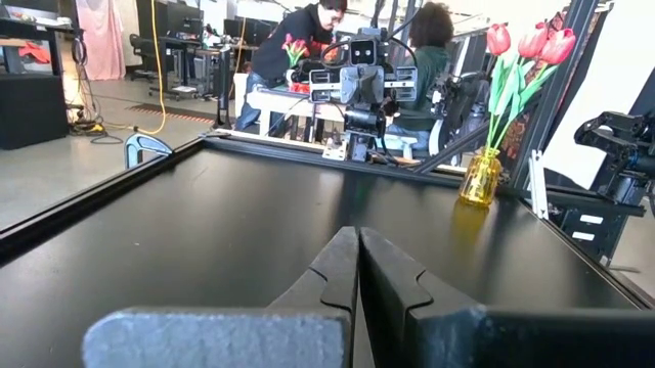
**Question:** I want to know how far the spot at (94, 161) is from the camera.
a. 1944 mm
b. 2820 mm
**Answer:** b.

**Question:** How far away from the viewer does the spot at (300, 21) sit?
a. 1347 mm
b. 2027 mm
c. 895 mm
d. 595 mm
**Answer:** b.

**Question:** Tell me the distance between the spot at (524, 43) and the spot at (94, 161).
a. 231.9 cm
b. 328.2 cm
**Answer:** b.

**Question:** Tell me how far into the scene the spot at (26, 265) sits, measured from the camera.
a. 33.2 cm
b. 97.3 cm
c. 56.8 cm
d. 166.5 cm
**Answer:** a.

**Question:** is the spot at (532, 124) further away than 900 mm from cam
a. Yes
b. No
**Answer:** b.

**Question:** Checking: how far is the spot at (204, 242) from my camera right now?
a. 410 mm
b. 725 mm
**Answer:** a.

